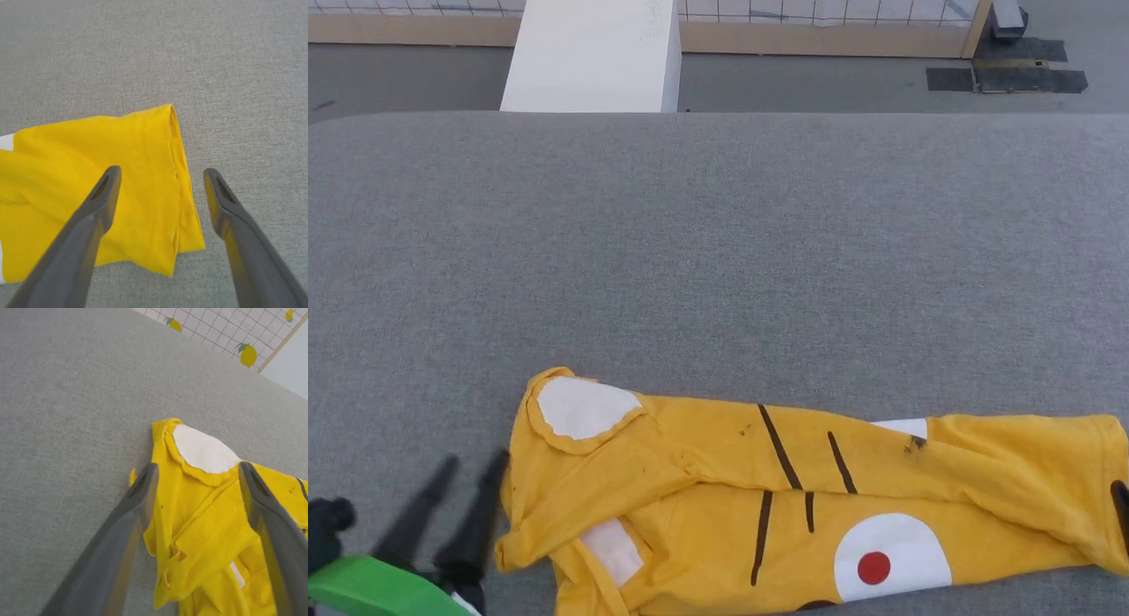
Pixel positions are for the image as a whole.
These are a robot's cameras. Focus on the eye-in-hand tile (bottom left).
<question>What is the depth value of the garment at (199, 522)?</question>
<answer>145 mm.</answer>
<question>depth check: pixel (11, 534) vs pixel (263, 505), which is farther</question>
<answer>Pixel (11, 534).</answer>
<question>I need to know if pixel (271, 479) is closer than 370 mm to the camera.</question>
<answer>Yep.</answer>
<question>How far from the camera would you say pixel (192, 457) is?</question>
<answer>179 mm.</answer>
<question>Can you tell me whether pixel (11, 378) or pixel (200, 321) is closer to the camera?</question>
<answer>Pixel (11, 378).</answer>
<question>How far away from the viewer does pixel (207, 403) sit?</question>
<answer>266 mm.</answer>
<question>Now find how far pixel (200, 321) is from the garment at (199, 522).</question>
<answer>867 mm.</answer>
